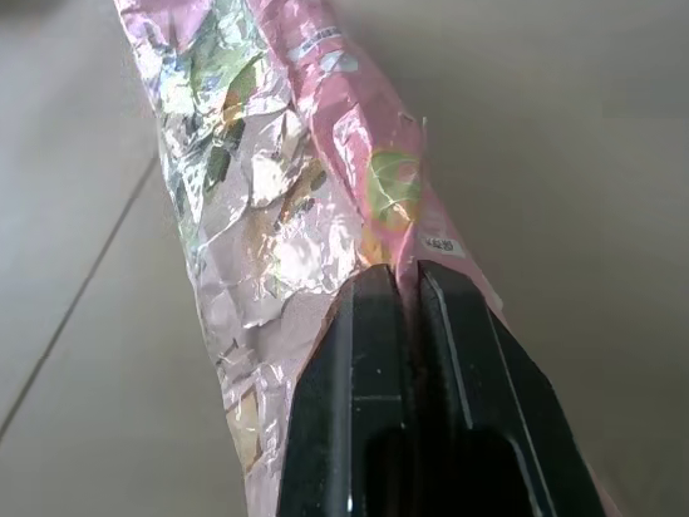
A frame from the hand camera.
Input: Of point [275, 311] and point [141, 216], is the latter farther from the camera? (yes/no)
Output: yes
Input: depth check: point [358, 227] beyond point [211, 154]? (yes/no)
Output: no
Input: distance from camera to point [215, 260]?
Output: 14.0 cm
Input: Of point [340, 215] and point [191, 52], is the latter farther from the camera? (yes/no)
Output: yes
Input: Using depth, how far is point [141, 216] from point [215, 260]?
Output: 10.3 cm
